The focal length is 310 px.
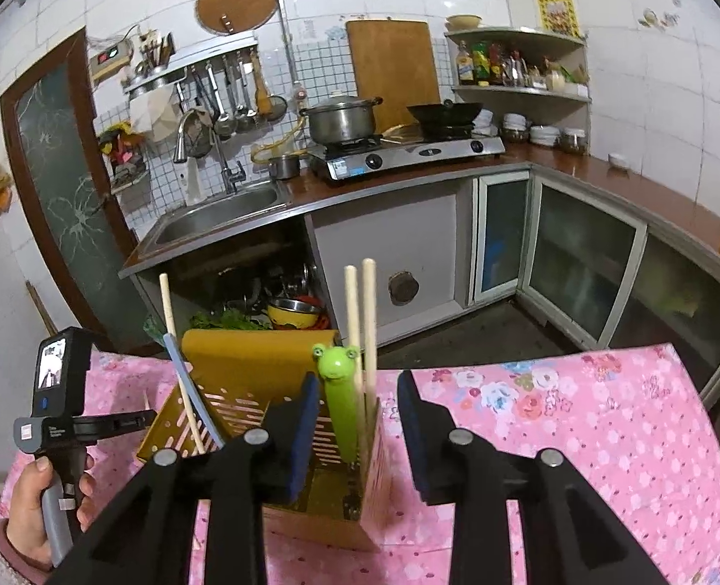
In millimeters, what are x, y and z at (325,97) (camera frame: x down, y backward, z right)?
(-872, -1181, -150)

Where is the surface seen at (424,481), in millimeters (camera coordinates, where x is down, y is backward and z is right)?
(48, -67, 17)

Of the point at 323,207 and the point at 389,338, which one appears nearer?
the point at 323,207

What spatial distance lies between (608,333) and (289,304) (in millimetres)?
1251

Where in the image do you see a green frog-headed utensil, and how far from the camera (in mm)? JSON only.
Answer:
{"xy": [338, 385], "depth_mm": 146}

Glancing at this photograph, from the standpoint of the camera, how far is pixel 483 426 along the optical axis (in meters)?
0.26

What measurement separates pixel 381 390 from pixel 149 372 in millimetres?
350

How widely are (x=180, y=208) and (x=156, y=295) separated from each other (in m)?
0.51

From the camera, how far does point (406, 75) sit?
1.20 meters

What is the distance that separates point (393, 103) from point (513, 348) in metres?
1.25

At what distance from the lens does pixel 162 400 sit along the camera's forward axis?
0.33 meters

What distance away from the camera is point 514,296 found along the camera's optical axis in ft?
4.69

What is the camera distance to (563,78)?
38.24 inches

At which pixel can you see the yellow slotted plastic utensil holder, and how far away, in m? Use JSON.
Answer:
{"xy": [251, 355], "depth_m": 0.167}

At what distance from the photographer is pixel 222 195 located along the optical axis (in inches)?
46.10

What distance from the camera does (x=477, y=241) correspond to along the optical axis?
1.14 metres

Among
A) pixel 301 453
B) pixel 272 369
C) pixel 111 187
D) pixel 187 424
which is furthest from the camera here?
pixel 111 187

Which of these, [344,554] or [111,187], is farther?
[111,187]

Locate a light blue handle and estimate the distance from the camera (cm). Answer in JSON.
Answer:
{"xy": [191, 385], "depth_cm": 19.0}

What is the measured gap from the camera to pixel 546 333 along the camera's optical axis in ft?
4.16
